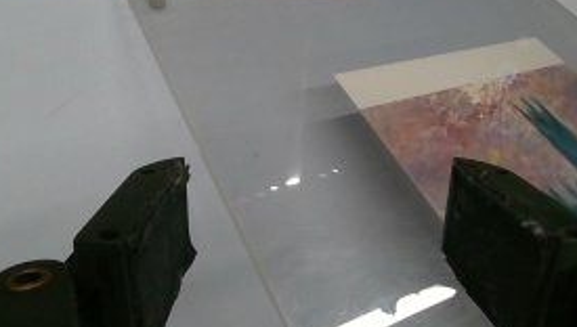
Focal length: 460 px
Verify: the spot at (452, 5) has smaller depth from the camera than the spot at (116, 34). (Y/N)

N

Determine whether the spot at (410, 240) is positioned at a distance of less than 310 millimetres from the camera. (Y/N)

Y

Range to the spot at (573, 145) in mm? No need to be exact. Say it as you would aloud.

one hundred ninety-five millimetres

